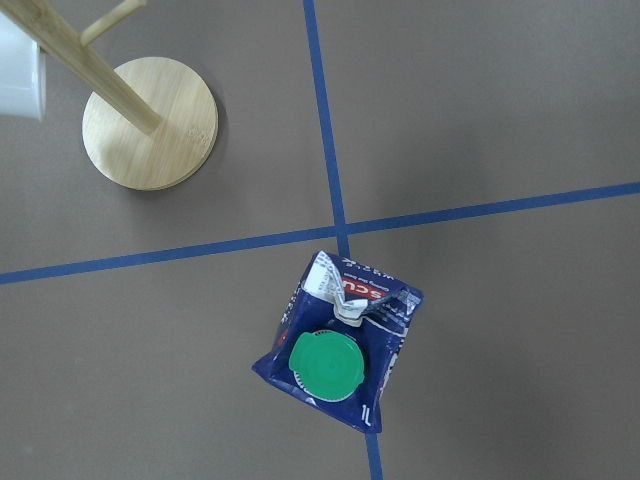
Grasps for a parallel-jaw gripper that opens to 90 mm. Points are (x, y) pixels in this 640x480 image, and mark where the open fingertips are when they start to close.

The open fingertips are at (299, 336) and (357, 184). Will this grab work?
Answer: No

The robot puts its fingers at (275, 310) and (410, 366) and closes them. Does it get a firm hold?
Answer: Yes

